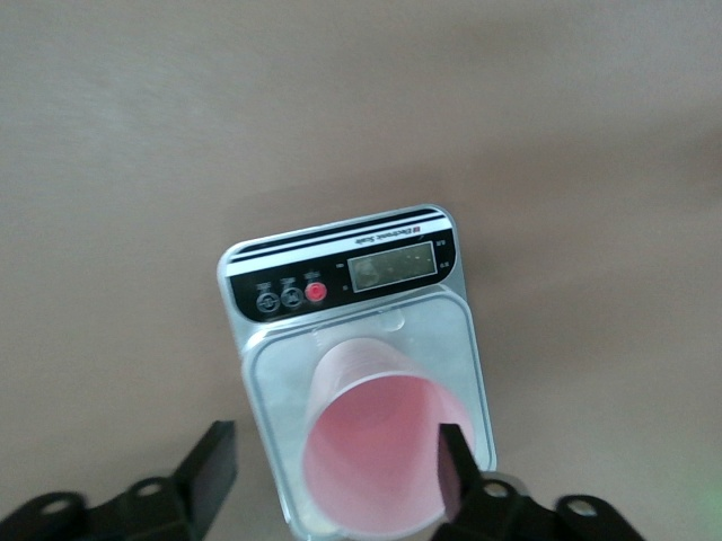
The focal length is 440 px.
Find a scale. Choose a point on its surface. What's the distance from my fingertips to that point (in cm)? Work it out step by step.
Where the fingertips would meet: at (337, 440), depth ~ 16.4 cm
Scale: at (350, 315), depth ~ 26.7 cm
Forward = object depth - fingertip depth = 26.7 - 16.4 = 10.3 cm
Right of the fingertips ~ 0.2 cm
Down from the fingertips ~ -3.8 cm
Total distance = sqrt(forward**2 + right**2 + down**2) = sqrt(10.3**2 + 0.2**2 + (-3.8)**2) = 11.0 cm
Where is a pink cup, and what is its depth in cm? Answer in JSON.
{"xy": [377, 411], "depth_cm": 28.8}
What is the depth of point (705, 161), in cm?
33.2
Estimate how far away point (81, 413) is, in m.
0.276
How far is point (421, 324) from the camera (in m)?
0.273
